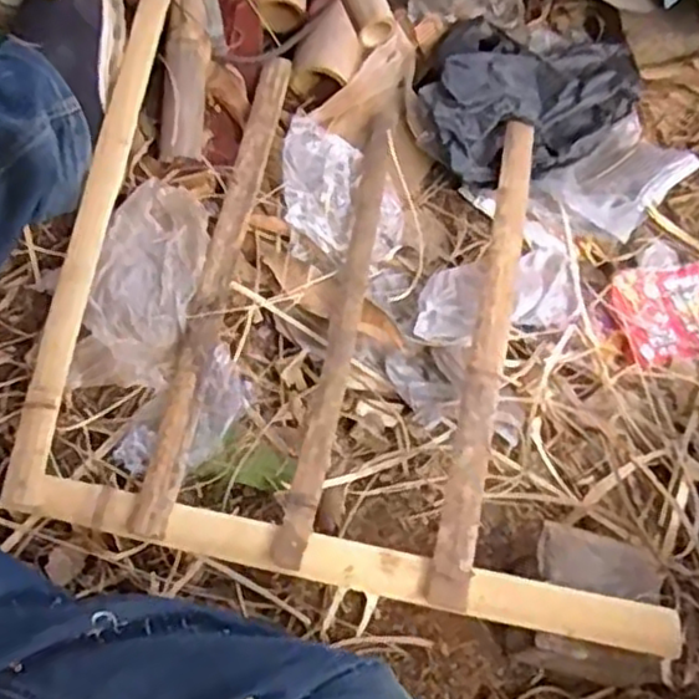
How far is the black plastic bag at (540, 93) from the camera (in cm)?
88.9
